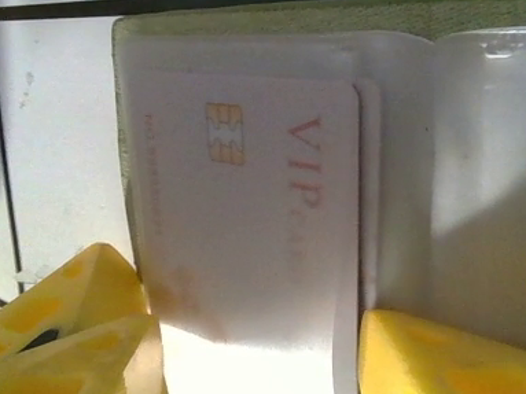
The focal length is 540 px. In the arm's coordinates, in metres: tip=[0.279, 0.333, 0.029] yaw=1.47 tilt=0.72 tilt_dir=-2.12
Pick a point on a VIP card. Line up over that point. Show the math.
VIP card: pixel (250, 191)
Where the gripper would land: (295, 317)
Error right in the image ≈ -0.007 m
Error up in the image ≈ 0.023 m
Image right, in the arm's axes = (cos(yaw), sin(yaw)) = (cos(1.47), sin(1.47)) = (0.101, 0.995)
Image up, in the arm's axes = (-sin(yaw), cos(yaw)) = (-0.995, 0.101)
Move = error right × image right + error up × image up = -0.007 × (0.101, 0.995) + 0.023 × (-0.995, 0.101) = (-0.024, -0.005) m
Goal = tip + move = (0.279, 0.333) + (-0.024, -0.005) = (0.255, 0.328) m
Length of the move = √((-0.024)² + (-0.005)²) = 0.025 m
Lined up before the move (within 0.02 m)? 0.025 ≥ 0.02, so no
